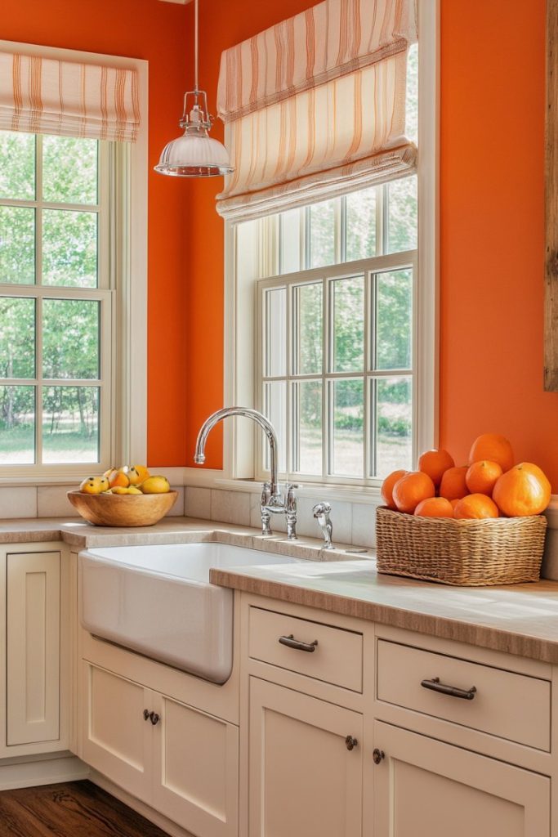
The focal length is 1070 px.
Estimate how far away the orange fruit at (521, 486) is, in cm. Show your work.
Endpoints: (492, 491), (551, 490)
Real span ≈ 13.2 cm
Span in pixels = √((551 - 492)² + (491 - 490)²) = 59 px
Depth = focal length × real span / span in pixels = 1070 × 13.2 / 59 = 239.4 cm
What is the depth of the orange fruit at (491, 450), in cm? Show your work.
Endpoints: (468, 455), (513, 455)
Real span ≈ 10.7 cm
Span in pixels = 513 - 468 = 45 px
Depth = focal length × real span / span in pixels = 1070 × 10.7 / 45 = 254.4 cm
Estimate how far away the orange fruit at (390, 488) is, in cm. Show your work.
Endpoints: (401, 469), (388, 508)
Real span ≈ 10.2 cm
Span in pixels = √((401 - 388)² + (508 - 469)²) = 41 px
Depth = focal length × real span / span in pixels = 1070 × 10.2 / 41 = 266.2 cm
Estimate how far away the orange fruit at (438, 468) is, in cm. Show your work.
Endpoints: (421, 455), (443, 476)
Real span ≈ 7.4 cm
Span in pixels = √((443 - 421)² + (476 - 455)²) = 30 px
Depth = focal length × real span / span in pixels = 1070 × 7.4 / 30 = 263.9 cm
